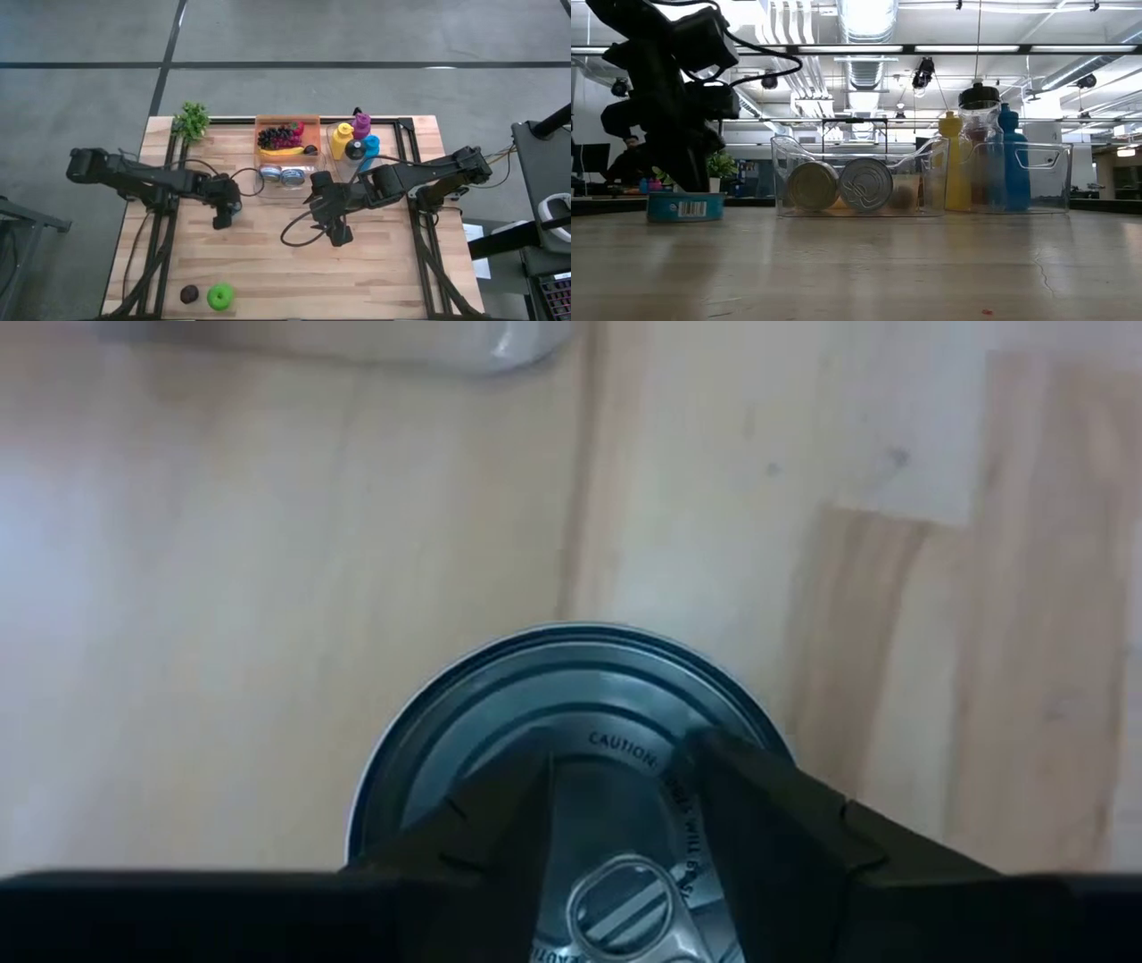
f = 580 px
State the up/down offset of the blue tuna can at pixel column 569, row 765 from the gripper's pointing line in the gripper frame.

0.5 cm down in the wrist view.

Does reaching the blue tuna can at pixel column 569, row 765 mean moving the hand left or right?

Should be left.

